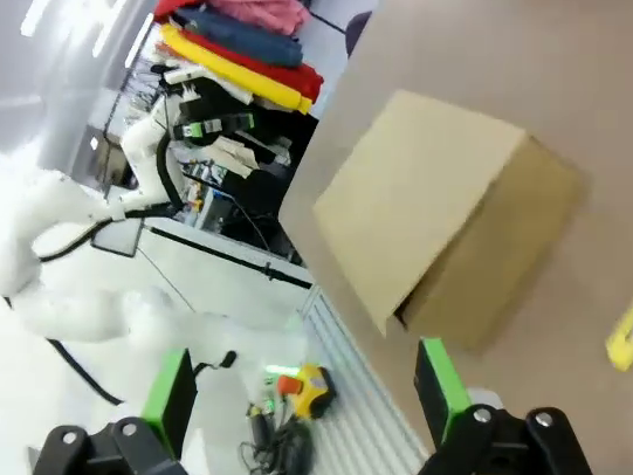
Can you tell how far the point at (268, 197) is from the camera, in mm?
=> 3058 mm
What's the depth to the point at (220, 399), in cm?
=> 116.1 cm
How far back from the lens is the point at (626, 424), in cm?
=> 21.1 cm
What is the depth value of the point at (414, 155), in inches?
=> 15.8 in
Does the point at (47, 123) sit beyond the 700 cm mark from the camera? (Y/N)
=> N
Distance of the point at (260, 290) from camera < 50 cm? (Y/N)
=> N
